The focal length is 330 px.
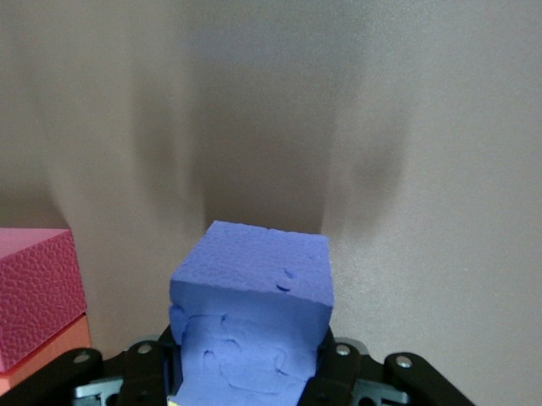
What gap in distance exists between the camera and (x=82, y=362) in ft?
0.348

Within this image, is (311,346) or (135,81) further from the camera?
(135,81)

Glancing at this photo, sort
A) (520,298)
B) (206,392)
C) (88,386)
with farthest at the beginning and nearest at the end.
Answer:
(520,298) > (206,392) > (88,386)

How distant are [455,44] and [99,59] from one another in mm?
182

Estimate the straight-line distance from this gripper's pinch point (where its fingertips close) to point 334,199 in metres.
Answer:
0.080

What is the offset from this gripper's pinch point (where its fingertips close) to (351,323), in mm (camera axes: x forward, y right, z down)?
(31, 57, 8)

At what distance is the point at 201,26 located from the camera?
16.6cm

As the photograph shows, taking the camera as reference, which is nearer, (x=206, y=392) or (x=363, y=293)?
(x=206, y=392)

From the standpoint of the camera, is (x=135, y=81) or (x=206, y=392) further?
(x=135, y=81)

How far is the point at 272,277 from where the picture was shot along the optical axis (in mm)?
124

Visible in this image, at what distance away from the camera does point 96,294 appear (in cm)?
22.0

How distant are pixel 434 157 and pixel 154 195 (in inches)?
6.11

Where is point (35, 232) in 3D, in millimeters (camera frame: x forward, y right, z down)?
(207, -151, 16)

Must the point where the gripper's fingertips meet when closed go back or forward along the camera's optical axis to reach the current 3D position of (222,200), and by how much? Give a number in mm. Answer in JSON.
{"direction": "forward", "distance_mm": 24}

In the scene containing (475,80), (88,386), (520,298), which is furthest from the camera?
(520,298)

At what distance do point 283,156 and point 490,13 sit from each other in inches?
4.45

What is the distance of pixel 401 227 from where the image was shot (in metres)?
0.176

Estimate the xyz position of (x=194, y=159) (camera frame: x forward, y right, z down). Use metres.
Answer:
(0.184, -0.045, -0.026)

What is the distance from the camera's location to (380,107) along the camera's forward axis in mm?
162

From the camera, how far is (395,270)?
183mm

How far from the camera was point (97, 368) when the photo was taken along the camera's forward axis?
4.30 inches

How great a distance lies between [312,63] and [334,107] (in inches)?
0.96

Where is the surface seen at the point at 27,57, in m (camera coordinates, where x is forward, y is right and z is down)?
(0.184, -0.139, -0.085)

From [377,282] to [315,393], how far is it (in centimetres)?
10.9

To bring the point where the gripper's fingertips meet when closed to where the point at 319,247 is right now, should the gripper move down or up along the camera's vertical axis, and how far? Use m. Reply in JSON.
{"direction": "up", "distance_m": 0.043}

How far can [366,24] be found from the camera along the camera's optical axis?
0.154 meters

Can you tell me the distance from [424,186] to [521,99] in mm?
57
